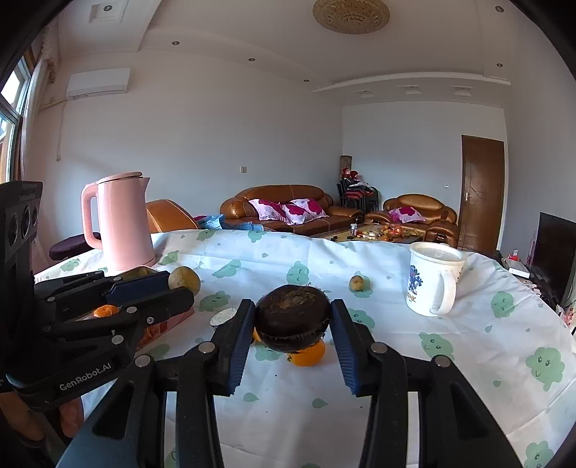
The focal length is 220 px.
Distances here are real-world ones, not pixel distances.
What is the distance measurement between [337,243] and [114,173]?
254.4 cm

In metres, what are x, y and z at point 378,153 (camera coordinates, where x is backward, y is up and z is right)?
(-3.954, 1.913, 1.786)

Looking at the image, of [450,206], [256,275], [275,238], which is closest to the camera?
[256,275]

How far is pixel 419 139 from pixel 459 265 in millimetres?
4301

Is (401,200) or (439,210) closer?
(439,210)

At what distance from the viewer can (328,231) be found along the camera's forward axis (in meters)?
2.940

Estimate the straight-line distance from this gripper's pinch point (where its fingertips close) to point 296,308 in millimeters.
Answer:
20

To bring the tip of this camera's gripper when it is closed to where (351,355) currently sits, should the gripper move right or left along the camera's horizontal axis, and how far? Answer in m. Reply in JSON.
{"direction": "right", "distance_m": 0.022}

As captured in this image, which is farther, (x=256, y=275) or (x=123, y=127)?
(x=123, y=127)

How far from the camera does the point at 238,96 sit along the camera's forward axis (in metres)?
2.588

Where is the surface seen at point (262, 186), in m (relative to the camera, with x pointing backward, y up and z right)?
(-3.092, 0.890, -0.410)

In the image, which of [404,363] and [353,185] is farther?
[353,185]

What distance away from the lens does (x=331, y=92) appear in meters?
3.518

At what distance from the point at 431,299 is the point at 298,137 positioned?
386.4 centimetres

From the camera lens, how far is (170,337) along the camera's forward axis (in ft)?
0.778

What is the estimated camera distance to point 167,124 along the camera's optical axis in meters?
2.053

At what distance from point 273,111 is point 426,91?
2781 millimetres

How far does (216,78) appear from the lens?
7.459 feet

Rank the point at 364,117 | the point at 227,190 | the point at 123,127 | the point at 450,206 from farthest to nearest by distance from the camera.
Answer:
1. the point at 364,117
2. the point at 450,206
3. the point at 227,190
4. the point at 123,127

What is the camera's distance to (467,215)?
3.010 m

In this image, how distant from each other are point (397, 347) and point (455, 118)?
4.532 metres

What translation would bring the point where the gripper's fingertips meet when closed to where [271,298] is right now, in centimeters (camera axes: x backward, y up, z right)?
(0.8, 0.8, -1.1)

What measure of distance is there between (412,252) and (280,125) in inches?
140.86

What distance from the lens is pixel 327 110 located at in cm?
390.8

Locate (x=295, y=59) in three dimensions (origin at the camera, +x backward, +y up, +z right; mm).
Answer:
(-2437, 2839, 71)

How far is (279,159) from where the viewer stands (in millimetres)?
3378

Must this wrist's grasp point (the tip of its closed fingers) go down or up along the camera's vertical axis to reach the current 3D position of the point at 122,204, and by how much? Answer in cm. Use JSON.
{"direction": "up", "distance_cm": 13.2}
